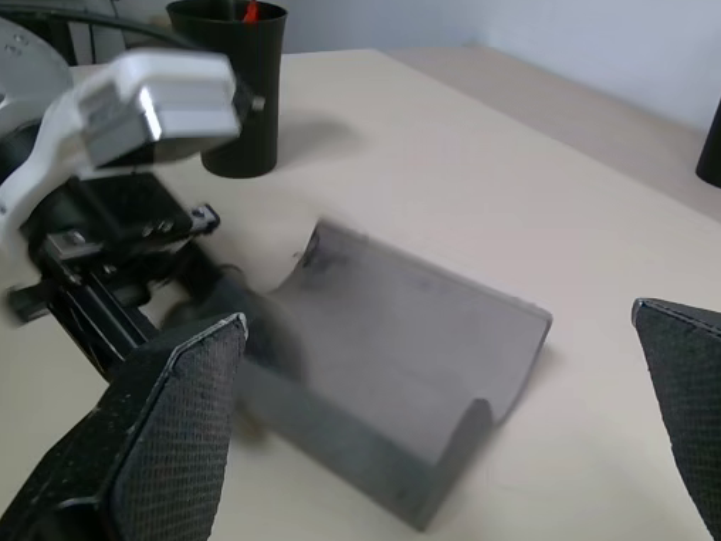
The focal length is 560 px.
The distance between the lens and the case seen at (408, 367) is 28 centimetres.
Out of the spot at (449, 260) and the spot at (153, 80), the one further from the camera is the spot at (449, 260).
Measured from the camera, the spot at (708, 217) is 44 centimetres away.
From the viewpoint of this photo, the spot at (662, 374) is 9 centimetres away.
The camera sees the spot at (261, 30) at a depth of 40 centimetres.
